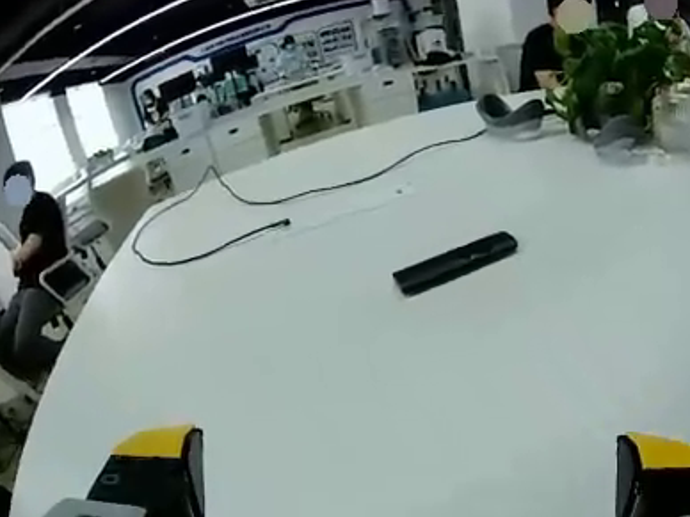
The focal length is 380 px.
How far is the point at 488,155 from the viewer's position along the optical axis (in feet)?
2.223

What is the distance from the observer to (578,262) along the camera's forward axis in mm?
354

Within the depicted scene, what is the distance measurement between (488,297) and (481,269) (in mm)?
50

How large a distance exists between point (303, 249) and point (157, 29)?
225.57 inches

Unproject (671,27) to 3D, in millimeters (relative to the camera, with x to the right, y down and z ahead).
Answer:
(646, -489, 438)

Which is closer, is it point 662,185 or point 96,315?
point 662,185

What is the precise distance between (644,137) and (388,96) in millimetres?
2296

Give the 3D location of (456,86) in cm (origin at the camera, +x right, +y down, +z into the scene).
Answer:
(88.5, -144.6, 280.2)

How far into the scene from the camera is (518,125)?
0.725m

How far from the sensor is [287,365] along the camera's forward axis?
0.365m

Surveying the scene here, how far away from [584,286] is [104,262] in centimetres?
280.9

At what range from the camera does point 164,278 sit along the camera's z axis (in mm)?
622

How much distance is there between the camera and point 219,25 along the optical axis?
454.3 centimetres

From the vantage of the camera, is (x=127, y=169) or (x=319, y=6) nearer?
(x=127, y=169)

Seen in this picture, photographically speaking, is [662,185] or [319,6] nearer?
[662,185]

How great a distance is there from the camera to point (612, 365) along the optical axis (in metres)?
0.240

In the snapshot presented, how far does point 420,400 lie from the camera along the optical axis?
28.5cm

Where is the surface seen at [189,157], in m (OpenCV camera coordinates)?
(-1.154, -0.711, 2.502)

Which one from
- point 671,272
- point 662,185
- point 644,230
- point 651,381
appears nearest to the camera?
point 651,381

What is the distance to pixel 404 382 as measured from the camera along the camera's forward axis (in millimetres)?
306

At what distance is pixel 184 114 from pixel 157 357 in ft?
8.900

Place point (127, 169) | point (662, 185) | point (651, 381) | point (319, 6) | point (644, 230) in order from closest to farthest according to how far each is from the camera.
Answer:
point (651, 381)
point (644, 230)
point (662, 185)
point (127, 169)
point (319, 6)

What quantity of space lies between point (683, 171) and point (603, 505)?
58.3cm
